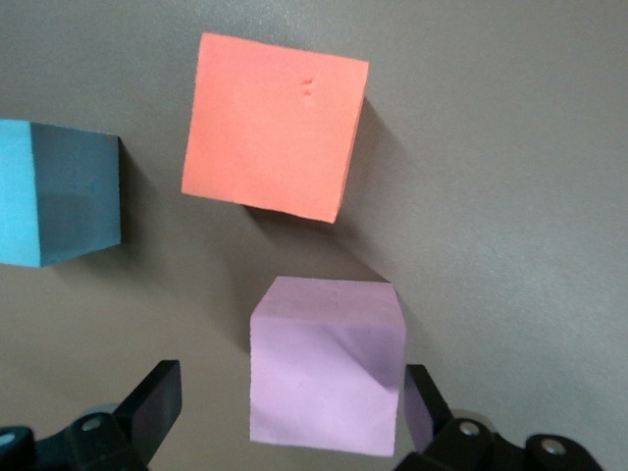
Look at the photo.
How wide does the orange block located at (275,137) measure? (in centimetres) 6.2 centimetres
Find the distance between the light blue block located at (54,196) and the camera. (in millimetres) 168 millimetres
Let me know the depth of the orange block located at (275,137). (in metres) 0.141 metres
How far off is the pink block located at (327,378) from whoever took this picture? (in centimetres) 15.6 centimetres
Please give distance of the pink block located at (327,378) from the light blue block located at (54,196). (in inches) 5.6 inches
